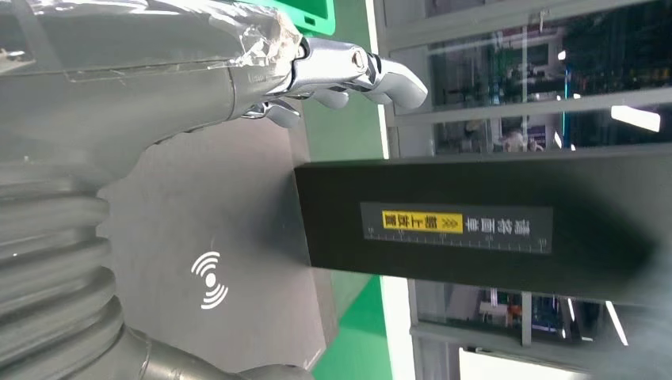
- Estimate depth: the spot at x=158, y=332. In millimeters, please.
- 284 mm
